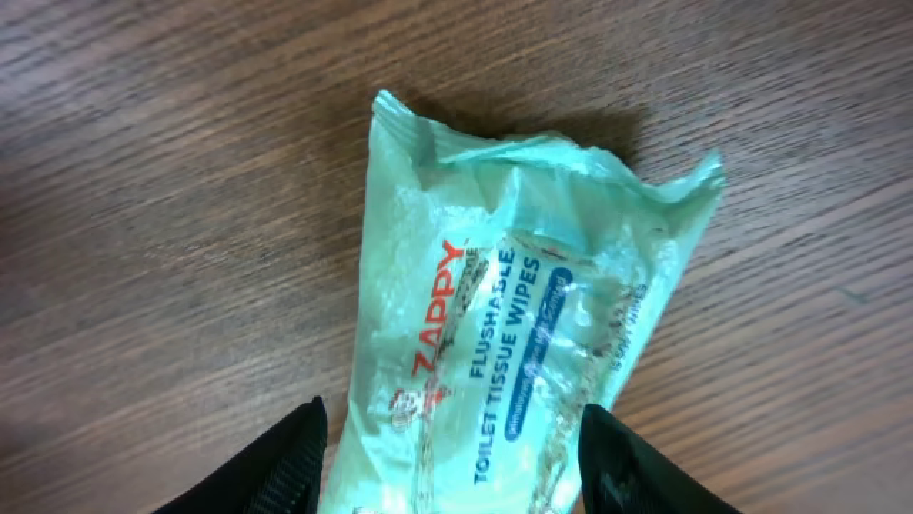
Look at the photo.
- What translation, sideways and vertical only, points the jaws at the bag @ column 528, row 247, in cm? Answer in a sentence.
- The gripper is lined up with the bag once it moves 1.6 centimeters to the right and 3.4 centimeters up.
- The bag — how far ahead of the fingertips along the approach axis, in cm? Answer in a sentence.
- The fingertips would draw level with the bag after a forward move of 1.4 centimeters.
